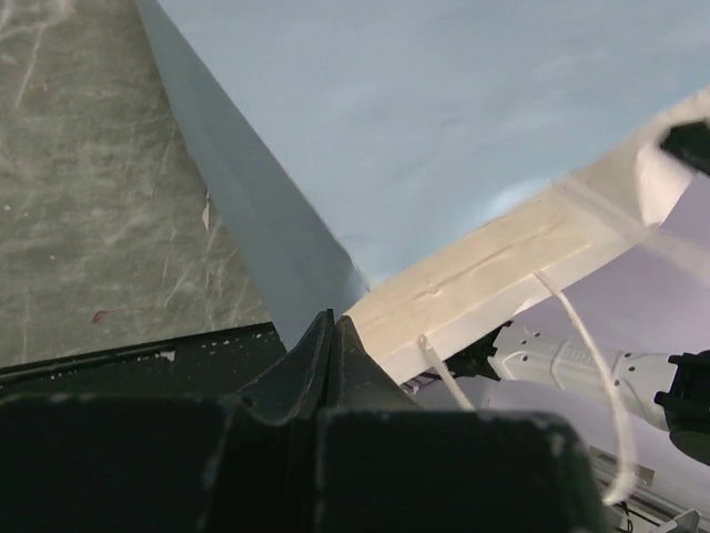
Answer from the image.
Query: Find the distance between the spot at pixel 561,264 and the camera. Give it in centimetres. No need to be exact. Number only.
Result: 22
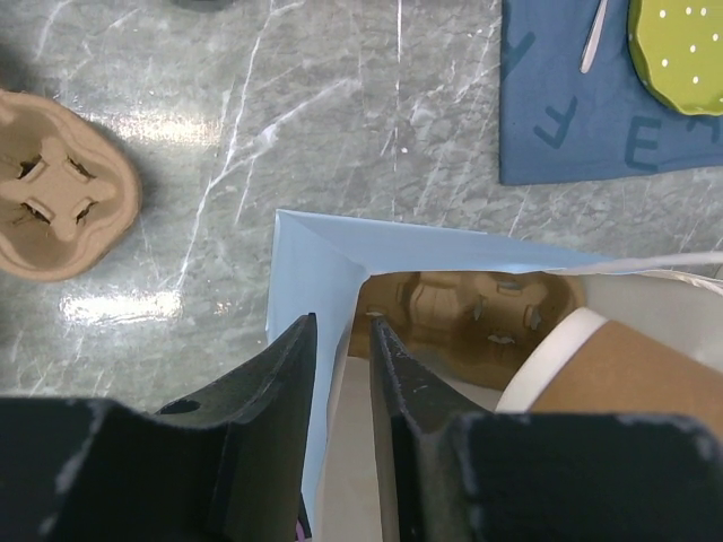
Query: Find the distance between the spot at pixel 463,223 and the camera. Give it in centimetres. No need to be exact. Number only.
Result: 44
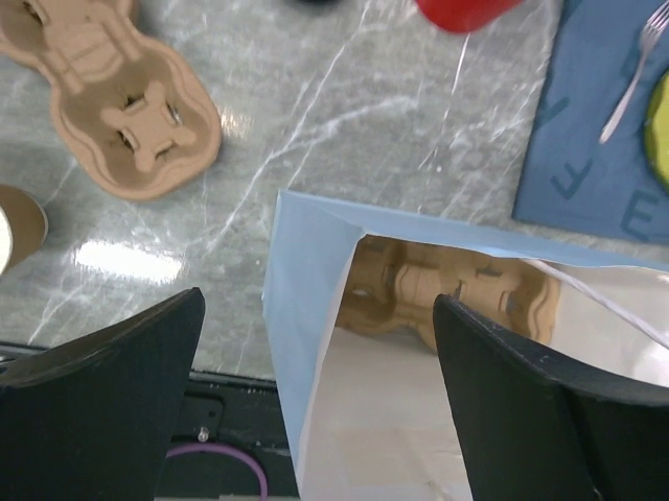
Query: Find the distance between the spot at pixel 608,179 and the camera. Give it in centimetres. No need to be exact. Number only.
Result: 47
